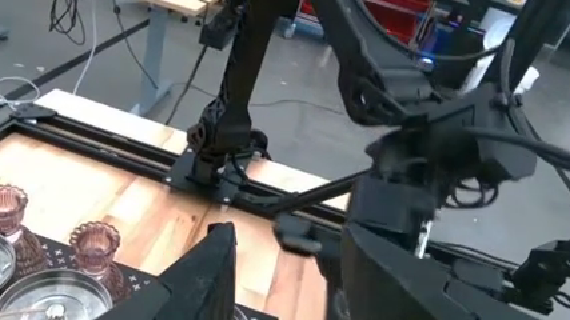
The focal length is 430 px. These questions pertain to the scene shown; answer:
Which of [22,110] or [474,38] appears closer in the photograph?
[22,110]

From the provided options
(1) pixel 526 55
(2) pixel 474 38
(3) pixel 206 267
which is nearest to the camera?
(3) pixel 206 267

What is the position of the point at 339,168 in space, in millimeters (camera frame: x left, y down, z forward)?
(-356, 60, 2922)

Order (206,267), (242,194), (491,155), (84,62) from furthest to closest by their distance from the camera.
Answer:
(84,62)
(242,194)
(491,155)
(206,267)

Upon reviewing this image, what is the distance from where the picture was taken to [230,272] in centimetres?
8.9

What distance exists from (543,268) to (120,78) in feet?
9.779

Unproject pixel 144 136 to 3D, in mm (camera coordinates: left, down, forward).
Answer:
(291, -48, 876)

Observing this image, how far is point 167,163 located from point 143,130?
13.4 centimetres

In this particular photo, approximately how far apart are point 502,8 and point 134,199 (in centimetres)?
447.6

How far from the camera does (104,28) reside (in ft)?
12.282

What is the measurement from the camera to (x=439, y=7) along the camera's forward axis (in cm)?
478.2

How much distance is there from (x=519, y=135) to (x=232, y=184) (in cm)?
51.2

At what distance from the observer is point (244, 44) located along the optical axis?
1.983 feet

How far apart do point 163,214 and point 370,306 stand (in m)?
0.656

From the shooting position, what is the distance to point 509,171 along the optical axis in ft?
1.070

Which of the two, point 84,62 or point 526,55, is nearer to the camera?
point 526,55

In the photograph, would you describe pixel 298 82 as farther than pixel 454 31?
No

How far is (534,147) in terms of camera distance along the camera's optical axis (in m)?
0.317

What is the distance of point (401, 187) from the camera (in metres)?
0.322

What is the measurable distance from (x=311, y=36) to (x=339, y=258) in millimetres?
5102

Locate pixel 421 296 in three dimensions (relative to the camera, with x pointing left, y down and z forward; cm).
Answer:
(-2.1, 2.1, 6.9)

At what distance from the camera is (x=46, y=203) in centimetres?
64.8

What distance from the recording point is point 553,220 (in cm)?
306.9
